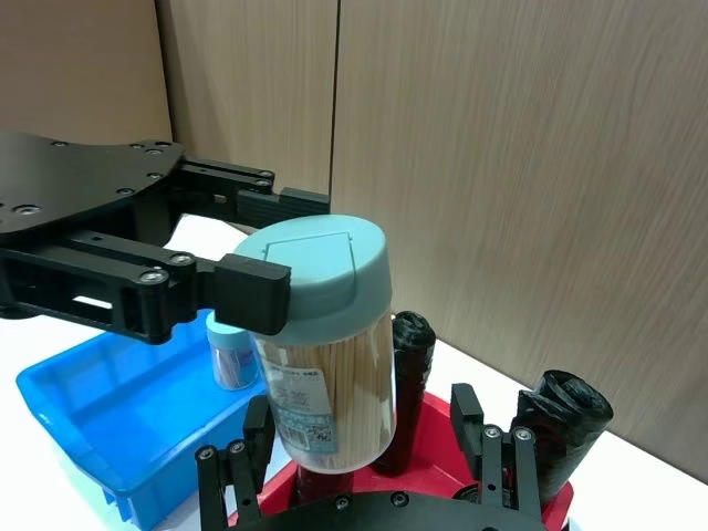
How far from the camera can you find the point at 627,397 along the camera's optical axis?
17.61 inches

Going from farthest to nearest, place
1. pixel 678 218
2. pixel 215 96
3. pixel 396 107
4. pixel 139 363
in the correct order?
pixel 215 96, pixel 396 107, pixel 139 363, pixel 678 218

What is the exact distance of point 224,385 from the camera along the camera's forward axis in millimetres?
471

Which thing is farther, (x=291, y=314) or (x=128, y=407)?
(x=128, y=407)

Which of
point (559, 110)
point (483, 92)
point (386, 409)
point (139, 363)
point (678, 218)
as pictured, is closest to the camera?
point (386, 409)

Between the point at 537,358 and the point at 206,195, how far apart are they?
1.468 ft

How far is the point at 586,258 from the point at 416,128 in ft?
0.75

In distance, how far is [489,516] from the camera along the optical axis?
0.10 metres

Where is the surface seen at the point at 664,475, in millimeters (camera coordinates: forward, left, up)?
(432, -312, -209)

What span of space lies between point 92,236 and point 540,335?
1.543 feet

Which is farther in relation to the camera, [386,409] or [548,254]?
[548,254]

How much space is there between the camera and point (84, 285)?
120 millimetres

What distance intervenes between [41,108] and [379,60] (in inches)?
20.70

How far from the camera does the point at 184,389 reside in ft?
1.54

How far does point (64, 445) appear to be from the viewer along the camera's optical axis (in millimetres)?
326

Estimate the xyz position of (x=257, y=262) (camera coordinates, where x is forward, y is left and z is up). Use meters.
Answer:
(0.115, 0.025, 0.001)

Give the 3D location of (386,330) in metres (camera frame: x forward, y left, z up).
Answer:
(0.137, -0.011, -0.020)

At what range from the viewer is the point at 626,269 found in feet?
1.33

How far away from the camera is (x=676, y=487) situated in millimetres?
420

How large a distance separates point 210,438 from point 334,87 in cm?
43.2

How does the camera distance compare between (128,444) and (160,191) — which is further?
(128,444)

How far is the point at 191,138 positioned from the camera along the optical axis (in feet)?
2.67

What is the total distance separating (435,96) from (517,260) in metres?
0.20
